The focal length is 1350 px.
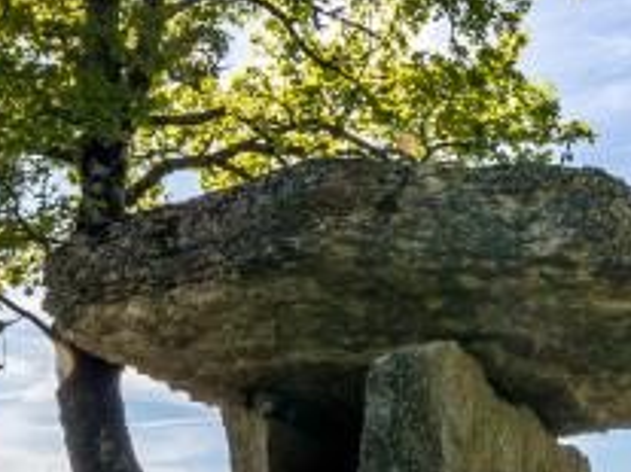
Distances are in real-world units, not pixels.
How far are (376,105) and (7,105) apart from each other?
6.01 metres

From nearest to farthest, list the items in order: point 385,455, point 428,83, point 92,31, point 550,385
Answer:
point 385,455, point 550,385, point 92,31, point 428,83

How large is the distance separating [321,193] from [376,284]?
97 cm

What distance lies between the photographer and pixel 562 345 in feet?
42.6

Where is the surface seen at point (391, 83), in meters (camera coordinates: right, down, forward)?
(1.17, -2.31, 20.67)

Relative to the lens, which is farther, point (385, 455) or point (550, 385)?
point (550, 385)

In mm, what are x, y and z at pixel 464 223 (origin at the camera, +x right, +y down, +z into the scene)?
(1356, -112, 12222)

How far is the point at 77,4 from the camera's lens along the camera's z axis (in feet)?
64.0

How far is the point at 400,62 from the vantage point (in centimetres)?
2081

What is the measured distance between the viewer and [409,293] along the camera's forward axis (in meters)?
12.5

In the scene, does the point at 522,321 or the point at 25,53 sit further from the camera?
the point at 25,53

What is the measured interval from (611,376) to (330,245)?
3431mm

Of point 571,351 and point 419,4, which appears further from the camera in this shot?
point 419,4

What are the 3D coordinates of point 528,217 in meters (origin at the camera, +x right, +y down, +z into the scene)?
(1.94, -0.17, 12.17)

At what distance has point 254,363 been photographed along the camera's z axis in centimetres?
1363

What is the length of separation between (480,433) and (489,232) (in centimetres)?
193

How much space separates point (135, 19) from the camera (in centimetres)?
1677

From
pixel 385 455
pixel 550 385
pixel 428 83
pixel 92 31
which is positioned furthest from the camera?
pixel 428 83

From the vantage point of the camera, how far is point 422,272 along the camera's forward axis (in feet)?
40.2

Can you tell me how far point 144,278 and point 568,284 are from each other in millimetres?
4151

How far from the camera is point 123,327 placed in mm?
13928

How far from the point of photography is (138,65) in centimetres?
1677

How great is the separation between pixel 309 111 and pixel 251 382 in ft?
26.0
